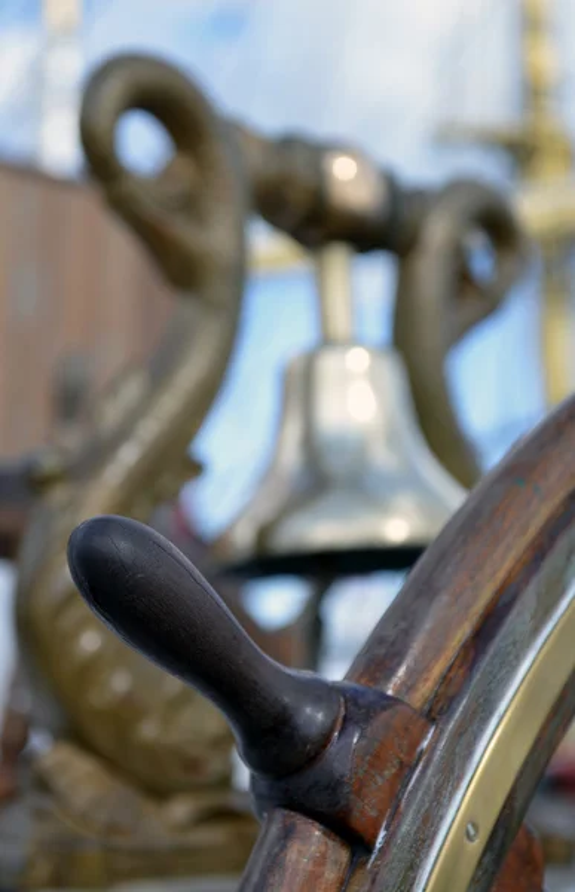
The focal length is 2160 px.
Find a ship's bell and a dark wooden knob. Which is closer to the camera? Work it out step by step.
Ship's bell: at (342, 463), depth ≈ 208.6 cm
Dark wooden knob: at (199, 641), depth ≈ 100.4 cm
Comparison: 100.4 < 208.6
Answer: dark wooden knob
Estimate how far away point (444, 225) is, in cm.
225.5
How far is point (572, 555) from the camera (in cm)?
108.8
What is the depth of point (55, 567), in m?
1.843
